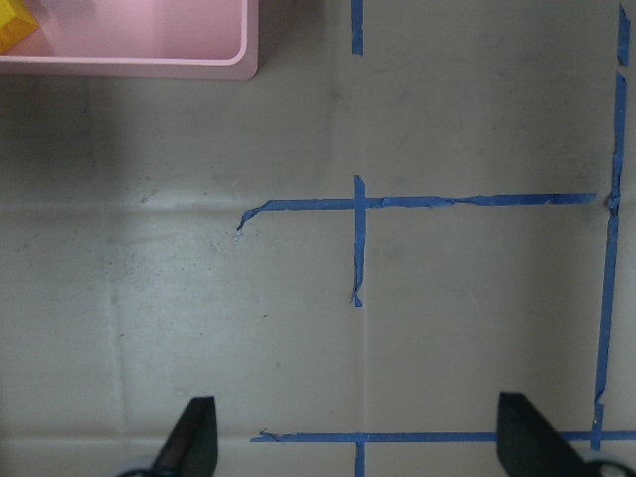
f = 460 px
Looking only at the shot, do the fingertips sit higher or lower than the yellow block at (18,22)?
The fingertips are lower in the shot.
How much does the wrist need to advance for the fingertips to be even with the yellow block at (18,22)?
252 mm forward.
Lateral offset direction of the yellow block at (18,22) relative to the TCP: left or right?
From what I can see, left.
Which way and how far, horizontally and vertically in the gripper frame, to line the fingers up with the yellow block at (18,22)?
It's 272 mm left and 219 mm up.
